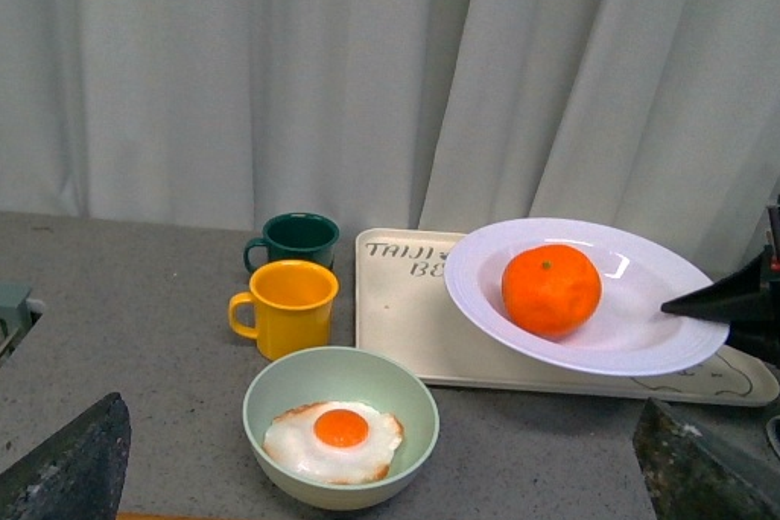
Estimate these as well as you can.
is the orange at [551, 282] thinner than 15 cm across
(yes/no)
yes
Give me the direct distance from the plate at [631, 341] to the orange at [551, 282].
distance from the plate at [631, 341] to the orange at [551, 282] is roughly 7.9 cm
